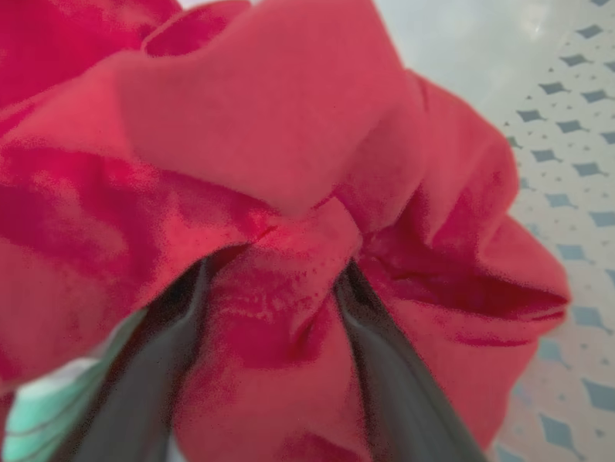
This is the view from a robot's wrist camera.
Operator: Camera-to-pixel (x=569, y=187) range in centimetres?
Robot: 13.9 centimetres
Operator: Would you say pixel (x=554, y=206) lies more than 7 centimetres from where the camera is? Reply YES or NO.
Robot: YES
Operator: Compare the depth of pixel (x=551, y=89) and pixel (x=514, y=449). Which is farther?
Robot: pixel (x=551, y=89)
